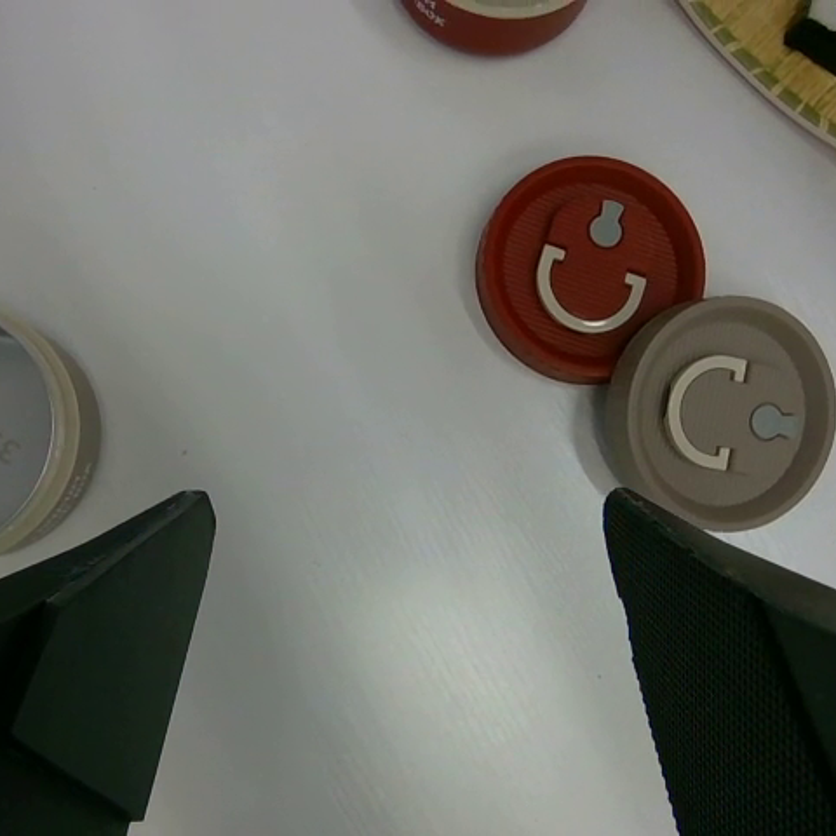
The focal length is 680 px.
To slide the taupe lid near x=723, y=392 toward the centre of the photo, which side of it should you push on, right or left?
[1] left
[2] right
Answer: 2
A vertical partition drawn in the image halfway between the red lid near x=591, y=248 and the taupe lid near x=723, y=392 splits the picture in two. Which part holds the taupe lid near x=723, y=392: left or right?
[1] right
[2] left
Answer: 1
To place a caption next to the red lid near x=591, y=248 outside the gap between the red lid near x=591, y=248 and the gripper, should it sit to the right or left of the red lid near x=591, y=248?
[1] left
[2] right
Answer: 2
